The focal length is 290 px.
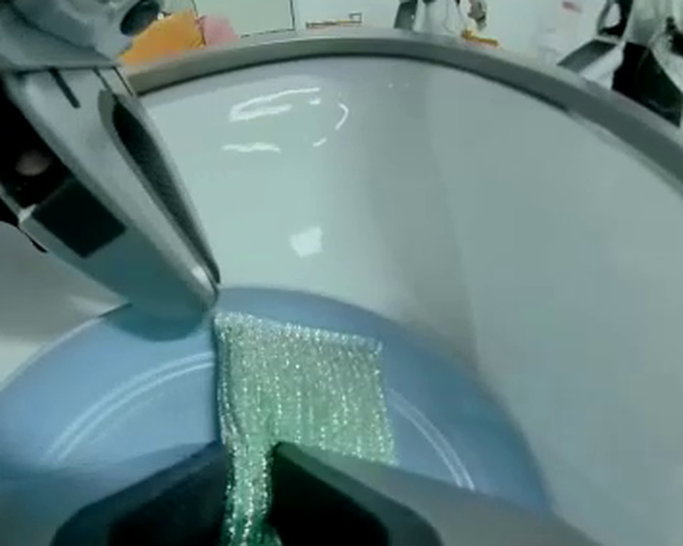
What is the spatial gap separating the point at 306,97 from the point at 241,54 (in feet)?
0.17

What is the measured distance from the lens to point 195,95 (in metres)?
0.16

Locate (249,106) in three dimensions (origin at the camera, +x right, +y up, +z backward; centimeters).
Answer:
(-5.2, 10.7, -16.6)

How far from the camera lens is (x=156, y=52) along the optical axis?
900 mm

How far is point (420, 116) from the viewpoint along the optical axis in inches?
6.66

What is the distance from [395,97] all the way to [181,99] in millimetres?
134

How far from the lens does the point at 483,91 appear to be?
142 mm

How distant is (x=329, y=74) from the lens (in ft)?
0.58

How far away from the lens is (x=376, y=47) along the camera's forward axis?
0.572ft

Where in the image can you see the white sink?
(516, 243)

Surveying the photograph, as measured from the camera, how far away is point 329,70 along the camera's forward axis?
176 mm

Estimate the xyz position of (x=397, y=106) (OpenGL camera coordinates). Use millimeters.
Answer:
(38, 101, -174)

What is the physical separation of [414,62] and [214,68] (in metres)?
0.13

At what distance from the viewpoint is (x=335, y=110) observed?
178 millimetres

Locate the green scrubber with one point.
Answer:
[295,379]

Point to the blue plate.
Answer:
(56, 416)
